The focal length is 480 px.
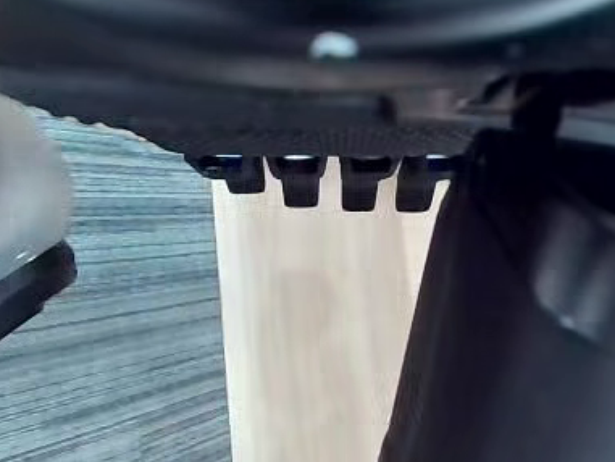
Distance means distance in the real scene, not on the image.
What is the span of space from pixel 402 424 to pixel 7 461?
55.4cm

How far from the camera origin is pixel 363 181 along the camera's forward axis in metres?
0.117

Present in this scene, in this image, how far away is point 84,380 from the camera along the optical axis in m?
0.543

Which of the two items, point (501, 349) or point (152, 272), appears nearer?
point (501, 349)

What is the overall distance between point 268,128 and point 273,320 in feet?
1.892

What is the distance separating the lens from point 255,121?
0.227 ft

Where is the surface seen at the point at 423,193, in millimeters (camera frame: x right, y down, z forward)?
(29, -9, 116)

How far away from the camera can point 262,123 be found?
70 mm

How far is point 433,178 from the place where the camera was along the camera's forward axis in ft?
0.350

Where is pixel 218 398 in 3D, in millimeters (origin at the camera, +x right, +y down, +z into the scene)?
(-114, 220, 649)

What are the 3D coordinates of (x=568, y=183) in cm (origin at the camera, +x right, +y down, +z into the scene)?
(2.9, -0.5, 5.1)

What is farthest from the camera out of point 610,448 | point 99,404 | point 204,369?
point 204,369

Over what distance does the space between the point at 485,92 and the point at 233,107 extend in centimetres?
3.1

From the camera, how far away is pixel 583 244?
0.150ft

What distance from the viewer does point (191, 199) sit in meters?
0.641

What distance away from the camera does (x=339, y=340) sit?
27.36 inches

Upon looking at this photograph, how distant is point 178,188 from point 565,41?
616 millimetres

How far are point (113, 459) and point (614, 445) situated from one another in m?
0.610

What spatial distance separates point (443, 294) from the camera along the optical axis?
0.197 feet

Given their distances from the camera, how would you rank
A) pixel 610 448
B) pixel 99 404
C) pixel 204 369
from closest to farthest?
1. pixel 610 448
2. pixel 99 404
3. pixel 204 369

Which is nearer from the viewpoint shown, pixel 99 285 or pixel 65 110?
pixel 65 110

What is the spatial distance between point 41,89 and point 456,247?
0.175 ft

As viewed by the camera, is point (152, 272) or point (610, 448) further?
point (152, 272)
